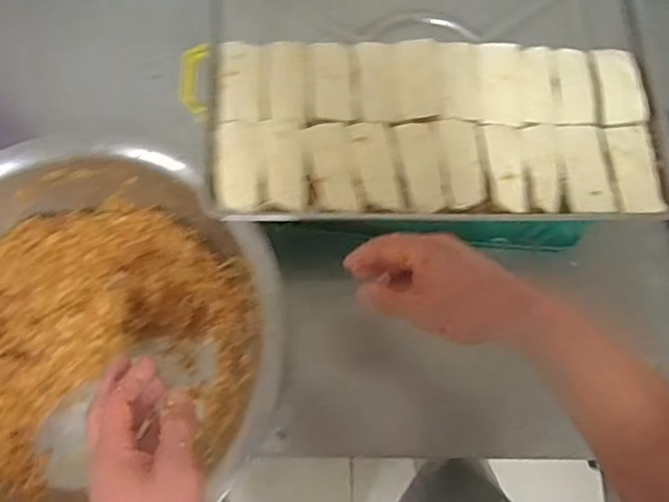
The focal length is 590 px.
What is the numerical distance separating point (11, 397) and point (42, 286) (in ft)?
0.42

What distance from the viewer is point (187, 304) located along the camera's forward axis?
0.76 metres

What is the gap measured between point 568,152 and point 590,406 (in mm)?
378

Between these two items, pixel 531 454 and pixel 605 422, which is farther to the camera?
pixel 531 454

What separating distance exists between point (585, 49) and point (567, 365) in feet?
1.67

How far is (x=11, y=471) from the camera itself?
28.19 inches

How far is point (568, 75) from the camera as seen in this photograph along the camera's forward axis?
2.434 feet

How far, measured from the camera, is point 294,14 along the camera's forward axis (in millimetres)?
796

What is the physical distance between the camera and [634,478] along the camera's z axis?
0.44 metres

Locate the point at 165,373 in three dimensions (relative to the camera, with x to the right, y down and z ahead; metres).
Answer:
(-0.219, 0.153, 0.777)

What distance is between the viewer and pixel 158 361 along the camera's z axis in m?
0.77

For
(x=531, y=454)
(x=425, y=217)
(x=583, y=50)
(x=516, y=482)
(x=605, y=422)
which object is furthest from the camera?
(x=516, y=482)

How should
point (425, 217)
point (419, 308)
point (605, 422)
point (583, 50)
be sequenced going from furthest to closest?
point (583, 50) > point (425, 217) > point (419, 308) > point (605, 422)

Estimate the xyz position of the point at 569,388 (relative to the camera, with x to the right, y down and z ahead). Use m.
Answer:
(0.171, 0.096, 0.453)

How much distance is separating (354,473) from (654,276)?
33.78 inches

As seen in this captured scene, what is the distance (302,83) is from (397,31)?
181 millimetres

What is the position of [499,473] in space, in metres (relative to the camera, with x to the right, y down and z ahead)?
(0.395, 0.522, 1.515)

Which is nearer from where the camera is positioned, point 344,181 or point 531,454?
point 344,181

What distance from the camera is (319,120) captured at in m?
0.70

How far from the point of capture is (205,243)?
0.77 metres

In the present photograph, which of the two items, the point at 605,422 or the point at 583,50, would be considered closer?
the point at 605,422

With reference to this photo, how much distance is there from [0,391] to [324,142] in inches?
18.37

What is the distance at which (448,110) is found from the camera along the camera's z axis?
72.5 cm
